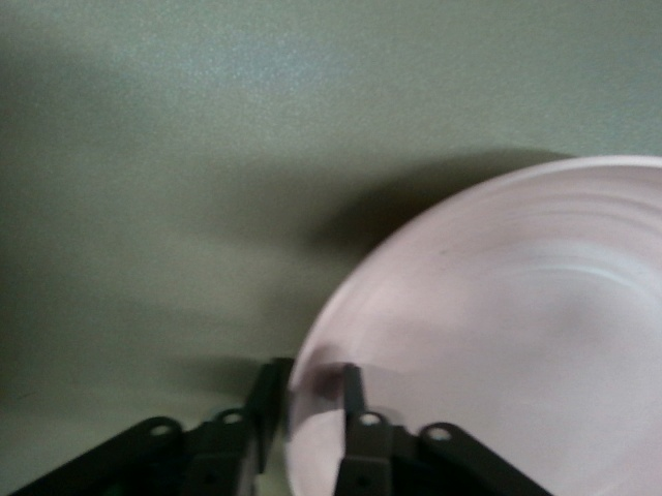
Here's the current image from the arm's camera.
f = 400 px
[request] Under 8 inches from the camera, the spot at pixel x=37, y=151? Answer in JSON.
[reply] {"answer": true}
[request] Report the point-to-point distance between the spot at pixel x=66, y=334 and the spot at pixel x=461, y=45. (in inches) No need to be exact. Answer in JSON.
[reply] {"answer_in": 7}
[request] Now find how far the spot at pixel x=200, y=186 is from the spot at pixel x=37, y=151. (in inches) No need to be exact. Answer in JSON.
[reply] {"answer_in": 2}
